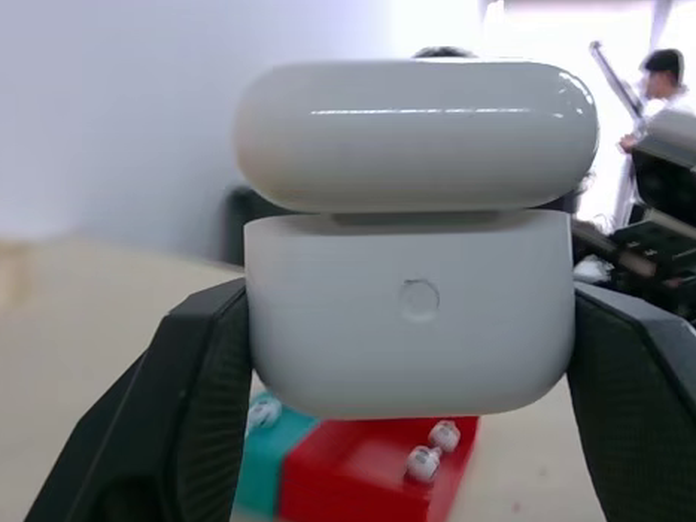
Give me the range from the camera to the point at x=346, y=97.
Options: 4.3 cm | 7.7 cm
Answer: 7.7 cm
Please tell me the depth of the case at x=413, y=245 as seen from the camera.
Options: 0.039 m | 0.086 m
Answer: 0.086 m
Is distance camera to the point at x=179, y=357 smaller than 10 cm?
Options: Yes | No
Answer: Yes
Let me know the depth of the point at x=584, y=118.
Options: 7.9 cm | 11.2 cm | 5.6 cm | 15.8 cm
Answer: 7.9 cm
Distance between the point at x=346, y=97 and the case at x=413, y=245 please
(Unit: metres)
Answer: 0.023 m
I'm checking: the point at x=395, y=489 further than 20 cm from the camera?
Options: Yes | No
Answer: Yes
